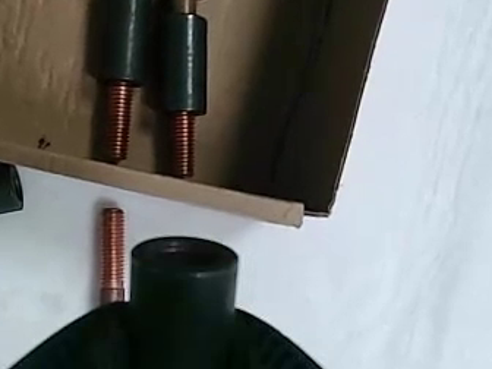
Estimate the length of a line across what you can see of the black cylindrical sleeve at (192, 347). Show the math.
Actual size ≈ 1.9 cm
Edge pixels: (130, 345), (228, 349)
Size in pixels = √((228 − 130)² + (349 − 345)²) = 98 px
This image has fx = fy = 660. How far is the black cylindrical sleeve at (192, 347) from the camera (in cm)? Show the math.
Distance from the camera = focal length × actual size ÷ size in pixels = 660 × 1.9 ÷ 98 = 12.8 cm
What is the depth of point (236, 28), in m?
0.24
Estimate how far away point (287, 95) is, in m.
0.24
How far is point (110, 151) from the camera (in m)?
0.23
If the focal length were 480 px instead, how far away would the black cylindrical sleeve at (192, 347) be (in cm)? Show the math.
Distance from the camera = focal length × actual size ÷ size in pixels = 480 × 1.9 ÷ 98 = 9.3 cm
